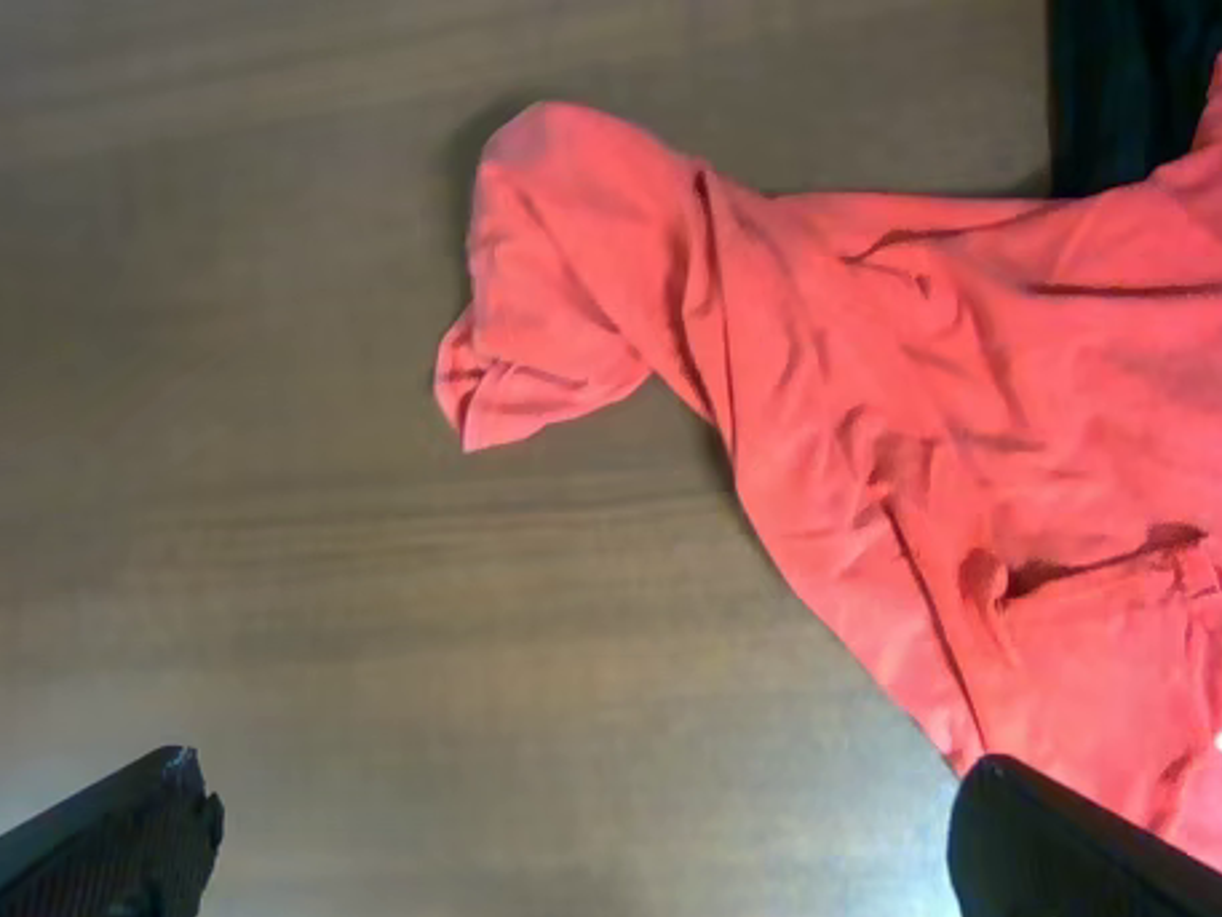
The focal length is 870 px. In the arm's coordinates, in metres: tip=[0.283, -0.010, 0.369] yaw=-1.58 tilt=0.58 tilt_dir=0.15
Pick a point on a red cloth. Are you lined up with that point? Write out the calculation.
Red cloth: at (1073, 410)
Going straight down, the gripper lands at: (656, 643)
Offset right in the image: about 0.212 m
Offset up in the image: about 0.119 m
Image right, in the arm's axes = (cos(yaw), sin(yaw)) = (cos(-1.58), sin(-1.58)) = (-0.009, -1.000)
Image up, in the arm's axes = (-sin(yaw), cos(yaw)) = (1.000, -0.009)
Move = offset right * image right + offset up * image up = 0.212 * (-0.009, -1.000) + 0.119 * (1.000, -0.009) = (0.117, -0.213) m
Goal = tip + move = (0.283, -0.010) + (0.117, -0.213) = (0.400, -0.223) m
Distance to move = sqrt(0.117^2 + (-0.213)^2) = 0.243 m
Lined up (within 0.02 m)? 0.243 >= 0.02, so no
